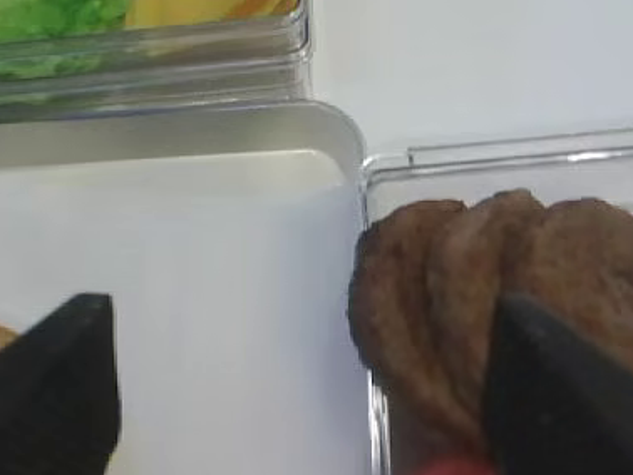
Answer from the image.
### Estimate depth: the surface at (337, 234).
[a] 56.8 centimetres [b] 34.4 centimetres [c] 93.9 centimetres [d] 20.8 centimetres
[b]

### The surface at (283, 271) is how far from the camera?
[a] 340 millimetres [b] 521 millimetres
[a]

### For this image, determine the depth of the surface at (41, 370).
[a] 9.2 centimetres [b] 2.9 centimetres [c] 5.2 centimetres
[a]

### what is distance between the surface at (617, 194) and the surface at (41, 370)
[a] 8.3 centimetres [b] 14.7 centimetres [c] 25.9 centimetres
[c]

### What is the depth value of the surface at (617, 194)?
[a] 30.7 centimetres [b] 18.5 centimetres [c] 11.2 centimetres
[a]

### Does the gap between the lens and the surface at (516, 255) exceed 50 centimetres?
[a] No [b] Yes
[a]

